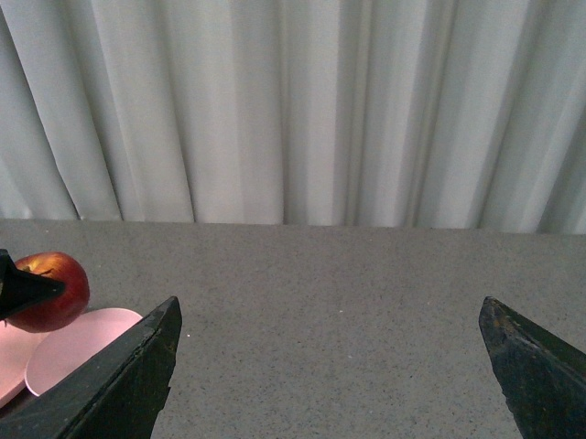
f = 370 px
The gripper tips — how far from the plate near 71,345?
44.1cm
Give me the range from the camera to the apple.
33.3cm
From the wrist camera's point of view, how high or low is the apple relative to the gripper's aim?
17.0cm down
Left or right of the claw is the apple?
left
